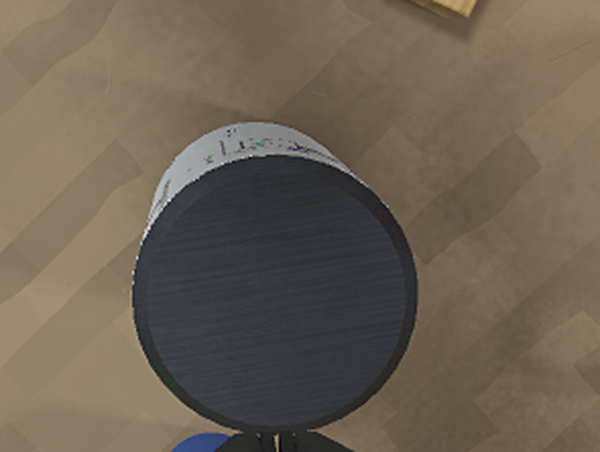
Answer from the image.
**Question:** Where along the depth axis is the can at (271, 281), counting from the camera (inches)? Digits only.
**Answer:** 10.6

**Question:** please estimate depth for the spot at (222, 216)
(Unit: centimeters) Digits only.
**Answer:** 26.5

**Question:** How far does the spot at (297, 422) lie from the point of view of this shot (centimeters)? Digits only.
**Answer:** 27.6

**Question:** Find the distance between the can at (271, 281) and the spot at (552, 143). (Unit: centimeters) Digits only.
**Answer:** 15.5

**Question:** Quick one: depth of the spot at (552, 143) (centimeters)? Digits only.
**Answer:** 38.3

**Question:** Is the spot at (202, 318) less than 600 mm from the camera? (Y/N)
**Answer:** Y

